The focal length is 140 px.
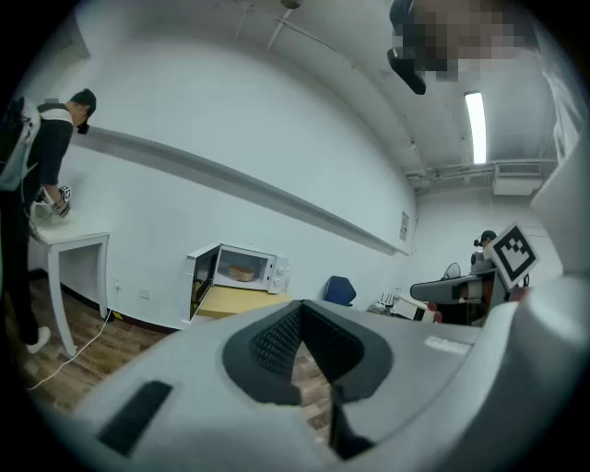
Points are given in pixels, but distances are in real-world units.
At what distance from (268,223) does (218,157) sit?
67.5cm

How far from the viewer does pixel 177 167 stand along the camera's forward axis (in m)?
0.838

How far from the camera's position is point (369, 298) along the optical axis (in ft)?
6.836

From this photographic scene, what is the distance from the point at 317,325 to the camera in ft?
0.277

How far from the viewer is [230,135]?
2.887ft

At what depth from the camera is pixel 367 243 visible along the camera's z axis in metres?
1.957

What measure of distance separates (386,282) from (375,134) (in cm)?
269.1

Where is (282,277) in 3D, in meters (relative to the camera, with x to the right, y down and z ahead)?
(-0.092, 0.267, 0.857)

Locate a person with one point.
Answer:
[53,143]

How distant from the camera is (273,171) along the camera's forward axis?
106.9 centimetres

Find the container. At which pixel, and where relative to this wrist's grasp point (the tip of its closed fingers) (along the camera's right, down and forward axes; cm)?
(241, 274), offset (-34.2, 18.5, 68.4)

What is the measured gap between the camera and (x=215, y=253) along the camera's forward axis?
62.5 centimetres

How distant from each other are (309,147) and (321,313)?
1.463 m

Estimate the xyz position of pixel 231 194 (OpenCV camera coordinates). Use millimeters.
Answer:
(-541, -340, 1068)

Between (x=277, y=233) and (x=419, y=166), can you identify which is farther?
(x=419, y=166)

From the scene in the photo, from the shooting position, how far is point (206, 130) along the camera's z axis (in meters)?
0.788

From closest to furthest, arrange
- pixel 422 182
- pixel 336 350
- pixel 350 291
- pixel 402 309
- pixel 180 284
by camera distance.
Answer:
pixel 336 350 < pixel 180 284 < pixel 350 291 < pixel 402 309 < pixel 422 182

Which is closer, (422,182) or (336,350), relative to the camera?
(336,350)

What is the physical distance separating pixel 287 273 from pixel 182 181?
1.077 metres
